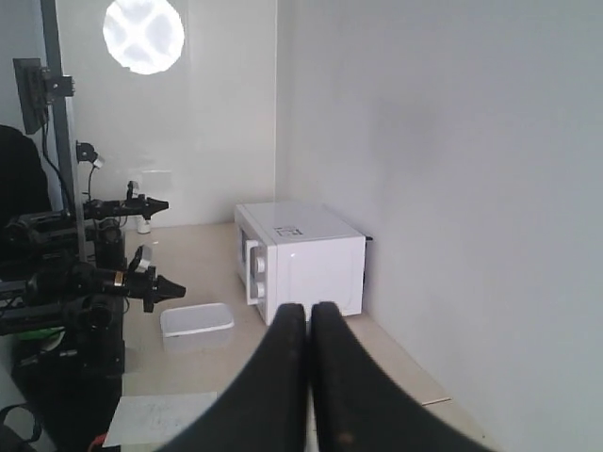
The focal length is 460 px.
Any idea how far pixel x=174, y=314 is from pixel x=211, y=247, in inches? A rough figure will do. 24 in
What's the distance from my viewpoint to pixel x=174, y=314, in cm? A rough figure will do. 124 cm
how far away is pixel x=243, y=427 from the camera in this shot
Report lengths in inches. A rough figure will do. 3 in
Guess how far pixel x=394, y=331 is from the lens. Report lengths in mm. 1237 mm
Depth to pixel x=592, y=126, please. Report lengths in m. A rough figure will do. 0.66 m
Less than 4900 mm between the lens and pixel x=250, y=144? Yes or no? yes
